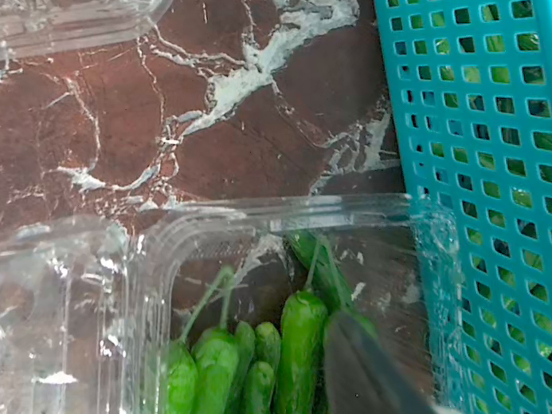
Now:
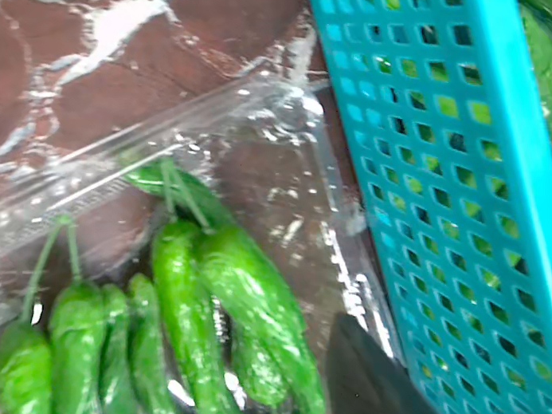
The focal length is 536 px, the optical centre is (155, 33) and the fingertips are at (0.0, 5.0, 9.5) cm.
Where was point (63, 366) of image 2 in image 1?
[202, 392]
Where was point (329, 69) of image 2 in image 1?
[400, 151]
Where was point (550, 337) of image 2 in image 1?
out of view
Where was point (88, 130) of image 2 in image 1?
[202, 177]
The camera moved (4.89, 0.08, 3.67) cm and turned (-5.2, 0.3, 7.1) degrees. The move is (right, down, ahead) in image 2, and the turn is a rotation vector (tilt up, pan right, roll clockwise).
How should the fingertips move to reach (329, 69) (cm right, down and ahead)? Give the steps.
Match in image 1: (400, 151)
Lens distortion: small
Corrected for the turn = (400, 151) rotated by (5.2, -0.3, -7.1) degrees = (403, 70)
Disparity in x = 403 - 329 = 74 px
Pixels from centre = 403 - 155 = 248 px
Depth = (focal length * move right - pixels from centre * move ahead) / disparity = (536 * 4.89 - 248 * 3.67) / 74 = (2621.04 - 910.16) / 74 = 1710.88 / 74 = 23.1 cm
Right of the camera = (x - centre x) * depth / focal length = (329 - 155) * 23.1 / 536 = 7.5 cm
Down from the camera = (y - centre y) * depth / focal length = (69 - 33) * 23.1 / 536 = 1.6 cm
Offset = (right, down, depth) - fingertips = (7.5, 1.6, 23.1) - (0.0, 5.0, 9.5) = (7.5, -3.4, 13.6) cm
Would the fingertips close on that exact spot? no
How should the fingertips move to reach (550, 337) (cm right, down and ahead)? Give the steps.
Match in image 1: out of view, so can't triangulate
Depth: about 13.4 cm
Right of the camera: about 9.9 cm
Down from the camera: about 7.1 cm
Offset = (right, down, depth) - fingertips = (9.9, 7.1, 13.4) - (0.0, 5.0, 9.5) = (9.9, 2.1, 3.9) cm
Would the fingertips close on that exact spot? no
